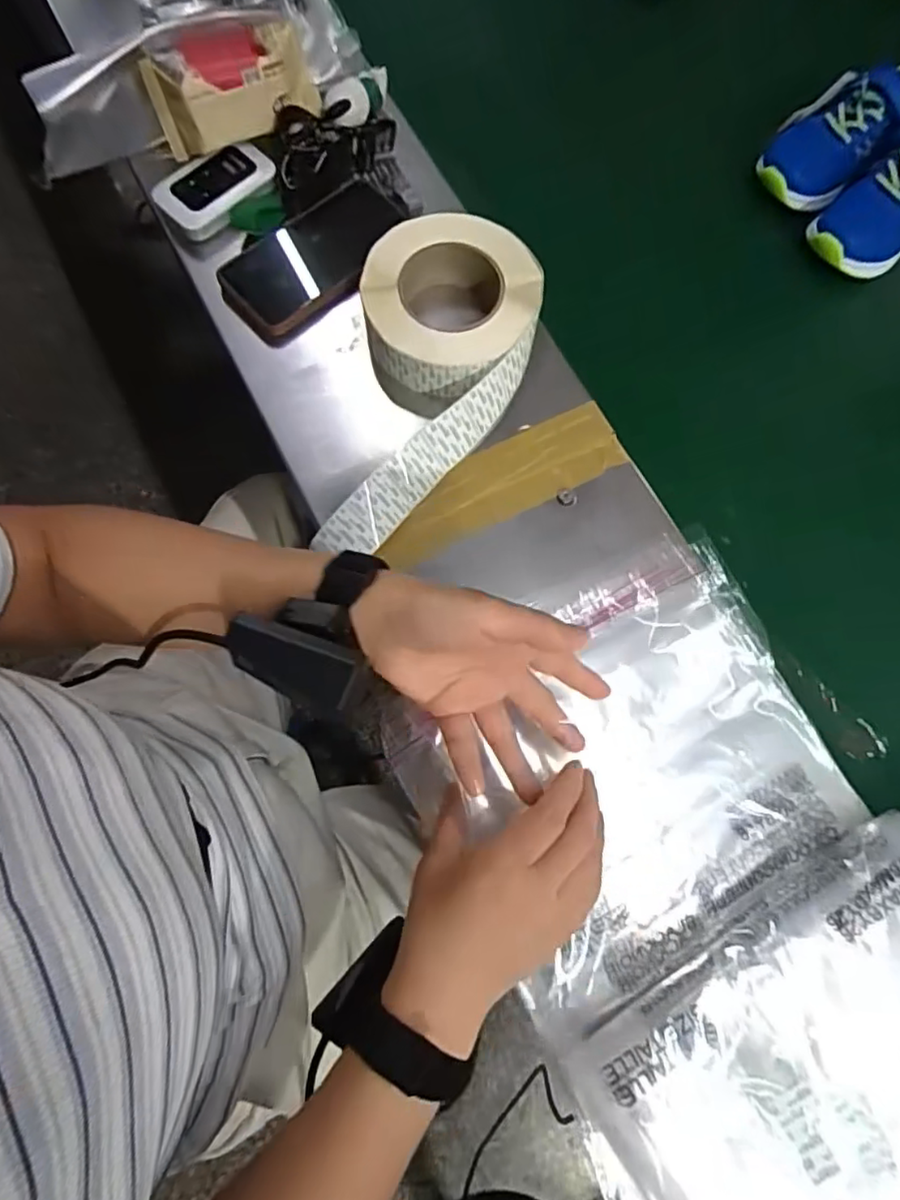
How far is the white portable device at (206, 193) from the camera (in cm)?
50.8
